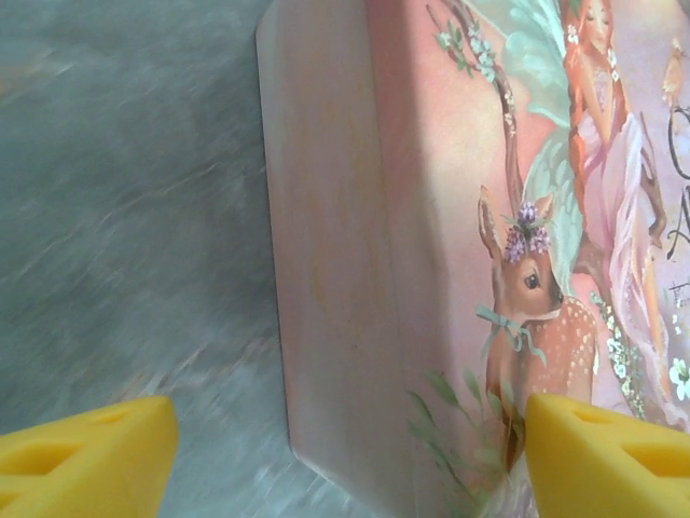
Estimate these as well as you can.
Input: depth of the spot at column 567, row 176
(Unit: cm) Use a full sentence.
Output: The distance between the lens and the spot at column 567, row 176 is 10.9cm.
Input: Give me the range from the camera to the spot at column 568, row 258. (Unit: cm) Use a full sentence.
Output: The range from the camera to the spot at column 568, row 258 is 10.6cm.
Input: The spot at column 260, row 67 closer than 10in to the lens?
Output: Yes.
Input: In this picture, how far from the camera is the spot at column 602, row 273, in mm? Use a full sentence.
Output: The spot at column 602, row 273 has a depth from the camera of 115mm.
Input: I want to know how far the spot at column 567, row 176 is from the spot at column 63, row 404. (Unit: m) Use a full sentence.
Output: The Euclidean distance from the spot at column 567, row 176 to the spot at column 63, row 404 measures 0.148m.
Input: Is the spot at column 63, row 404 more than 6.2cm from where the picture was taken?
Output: Yes.
